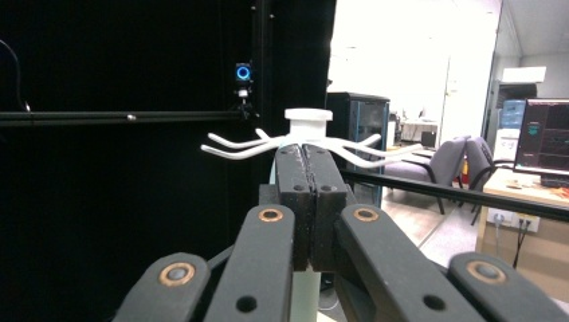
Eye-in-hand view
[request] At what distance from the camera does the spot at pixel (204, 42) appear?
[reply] 1219 mm.
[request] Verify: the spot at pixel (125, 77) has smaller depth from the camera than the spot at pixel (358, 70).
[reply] Yes.
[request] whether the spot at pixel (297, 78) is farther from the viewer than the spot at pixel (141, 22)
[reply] Yes.
